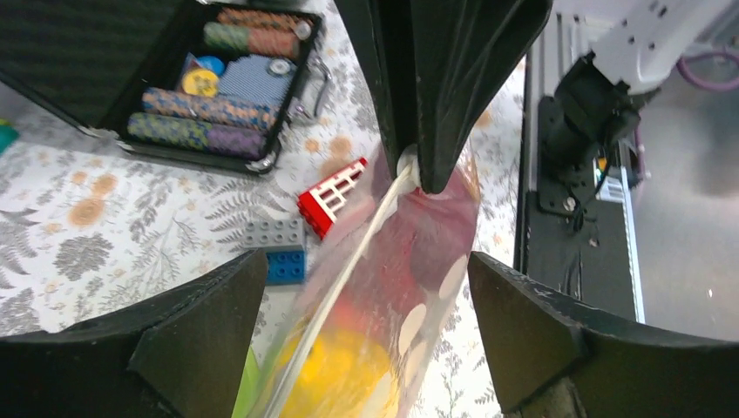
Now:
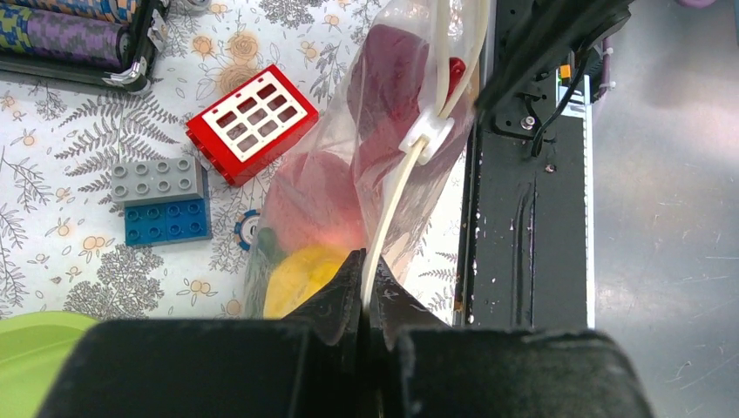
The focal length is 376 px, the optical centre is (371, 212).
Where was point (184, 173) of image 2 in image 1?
[294, 230]
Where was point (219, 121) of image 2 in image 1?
[321, 195]
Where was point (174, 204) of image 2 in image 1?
[283, 253]
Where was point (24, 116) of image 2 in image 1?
[191, 190]
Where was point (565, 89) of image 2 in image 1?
[601, 177]
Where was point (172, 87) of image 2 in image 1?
[288, 173]
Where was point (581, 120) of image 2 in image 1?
[621, 204]
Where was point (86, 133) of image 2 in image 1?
[227, 203]
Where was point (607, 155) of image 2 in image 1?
[650, 234]
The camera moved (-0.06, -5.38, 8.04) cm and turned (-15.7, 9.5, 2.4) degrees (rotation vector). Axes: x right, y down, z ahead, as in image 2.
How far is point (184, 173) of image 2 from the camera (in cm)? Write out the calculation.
Same point in image 1: (294, 230)
Lens distortion: small
With the camera's turn undone = (294, 230) rotated by (15.7, -9.5, -2.4) degrees = (222, 128)
Parallax in y = 128 - 173 = -45 px
Pixels from centre = 128 - 212 = -84 px
Depth = (focal length * move down - pixels from centre * move ahead) / parallax = (376 * (-5.38) - (-84) * 8.04) / (-45) = (-2022.88 - (-675.36)) / (-45) = -1347.52 / (-45) = 29.9 cm
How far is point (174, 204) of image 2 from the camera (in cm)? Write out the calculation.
Same point in image 1: (283, 253)
Lens distortion: small
With the camera's turn undone = (283, 253) rotated by (15.7, -9.5, -2.4) degrees = (212, 154)
Parallax in y = 154 - 204 = -50 px
Pixels from centre = 154 - 212 = -58 px
Depth = (focal length * move down - pixels from centre * move ahead) / parallax = (376 * (-5.38) - (-58) * 8.04) / (-50) = (-2022.88 - (-466.32)) / (-50) = -1556.56 / (-50) = 31.1 cm
